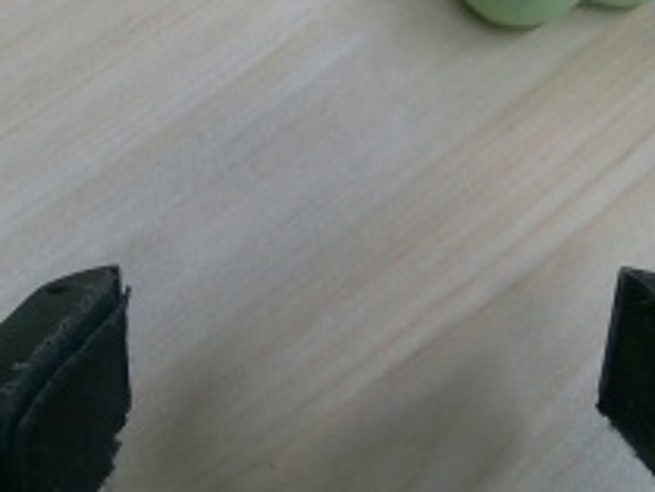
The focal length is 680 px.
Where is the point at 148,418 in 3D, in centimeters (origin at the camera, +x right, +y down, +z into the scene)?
(-3.2, 3.1, 11.8)

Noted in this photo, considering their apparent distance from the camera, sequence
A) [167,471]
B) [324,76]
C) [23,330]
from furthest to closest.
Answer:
[324,76] > [167,471] > [23,330]

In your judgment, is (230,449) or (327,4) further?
(327,4)

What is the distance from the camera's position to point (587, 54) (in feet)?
0.467

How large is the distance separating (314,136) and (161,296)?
0.043 meters

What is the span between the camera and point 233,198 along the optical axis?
0.428 ft

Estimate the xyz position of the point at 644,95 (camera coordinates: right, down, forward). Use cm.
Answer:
(6.4, -3.0, 14.0)

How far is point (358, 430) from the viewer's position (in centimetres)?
11.9

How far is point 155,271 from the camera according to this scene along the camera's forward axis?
126 millimetres

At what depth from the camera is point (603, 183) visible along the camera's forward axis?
5.28 inches

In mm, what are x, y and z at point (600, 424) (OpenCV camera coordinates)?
(48, 32, 121)

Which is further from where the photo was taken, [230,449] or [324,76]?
[324,76]

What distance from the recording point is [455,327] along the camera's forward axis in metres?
0.125

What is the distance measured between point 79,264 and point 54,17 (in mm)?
54

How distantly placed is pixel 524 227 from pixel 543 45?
0.040m

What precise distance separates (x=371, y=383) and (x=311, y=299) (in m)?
0.019

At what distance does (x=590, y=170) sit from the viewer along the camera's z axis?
0.442ft

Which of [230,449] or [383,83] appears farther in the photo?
[383,83]

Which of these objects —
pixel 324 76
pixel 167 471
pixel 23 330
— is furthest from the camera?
pixel 324 76

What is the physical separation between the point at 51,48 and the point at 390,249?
0.080 metres

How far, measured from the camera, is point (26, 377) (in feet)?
0.216

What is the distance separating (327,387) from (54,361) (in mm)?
59

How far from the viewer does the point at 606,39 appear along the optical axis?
14.4 cm
